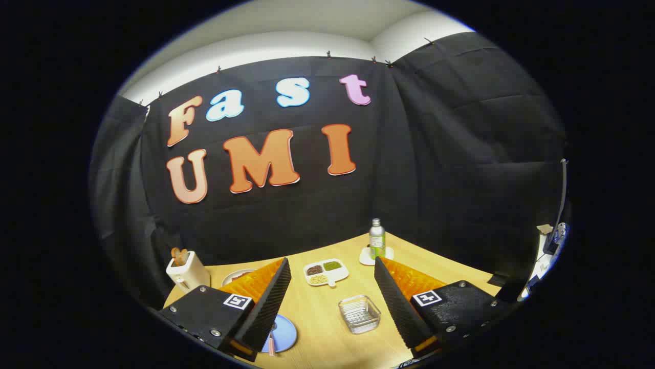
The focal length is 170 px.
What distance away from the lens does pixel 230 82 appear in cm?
61.5

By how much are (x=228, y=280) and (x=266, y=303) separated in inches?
25.29

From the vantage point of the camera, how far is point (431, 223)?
856 mm

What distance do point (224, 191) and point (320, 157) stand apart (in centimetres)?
52.2

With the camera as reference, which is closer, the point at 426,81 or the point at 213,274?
the point at 213,274

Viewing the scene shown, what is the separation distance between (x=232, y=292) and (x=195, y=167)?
0.87m

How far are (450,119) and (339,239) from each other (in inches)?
38.48

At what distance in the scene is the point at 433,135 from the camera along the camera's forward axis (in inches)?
29.96

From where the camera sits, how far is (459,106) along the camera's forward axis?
0.56m

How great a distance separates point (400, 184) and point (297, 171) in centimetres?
59.9

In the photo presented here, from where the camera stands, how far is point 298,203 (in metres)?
0.82

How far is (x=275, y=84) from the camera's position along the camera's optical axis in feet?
2.30

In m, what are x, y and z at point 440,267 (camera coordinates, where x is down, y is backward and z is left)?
(0.301, -0.432, -0.380)

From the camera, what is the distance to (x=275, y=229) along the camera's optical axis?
0.79 metres

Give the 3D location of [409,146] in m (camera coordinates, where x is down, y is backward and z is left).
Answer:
(-0.309, -0.891, -0.466)

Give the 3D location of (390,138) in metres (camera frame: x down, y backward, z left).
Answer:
(-0.367, -0.918, -0.353)

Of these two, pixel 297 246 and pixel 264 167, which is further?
pixel 297 246

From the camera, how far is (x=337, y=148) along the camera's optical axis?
85.0cm

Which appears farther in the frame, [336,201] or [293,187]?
[336,201]

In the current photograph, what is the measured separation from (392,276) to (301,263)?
25.31 inches

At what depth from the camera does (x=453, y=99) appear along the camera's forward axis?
1.858 ft
